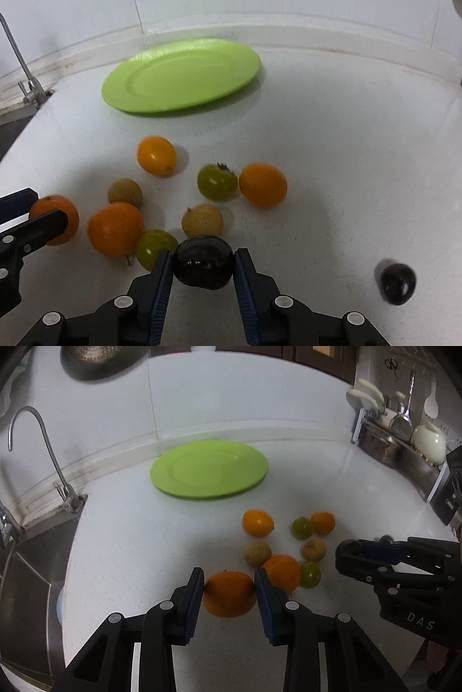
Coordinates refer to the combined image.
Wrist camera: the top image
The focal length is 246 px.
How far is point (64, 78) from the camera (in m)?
0.42
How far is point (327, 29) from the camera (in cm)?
30.9
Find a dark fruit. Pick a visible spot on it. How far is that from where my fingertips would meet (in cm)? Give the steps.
Where the fingertips would meet: at (204, 257), depth ≈ 12.9 cm
Dark fruit: at (203, 267), depth ≈ 10.4 cm
Forward = object depth − fingertip depth = 10.4 − 12.9 = -2.5 cm
Right of the fingertips ≈ -0.1 cm
Down from the fingertips ≈ -0.2 cm
Total distance = √(forward² + right² + down²) = √((-2.5)² + (-0.1)² + (-0.2)²) = 2.5 cm
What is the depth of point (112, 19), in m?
0.35
